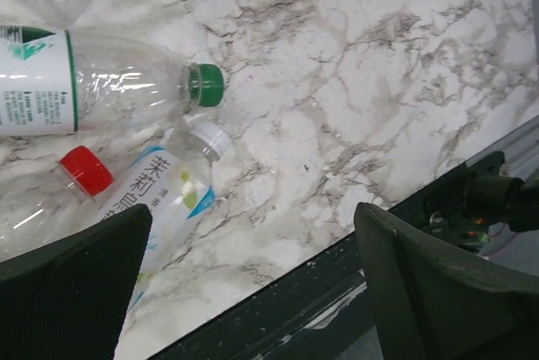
<question>Which half of the photo would you search to find the bottle at (13,80), right or left?
A. left
B. right</question>
<answer>A</answer>
<question>Would turning the camera right reduce the error in centring the red cap at (81,164)?
A. no
B. yes</question>
<answer>A</answer>
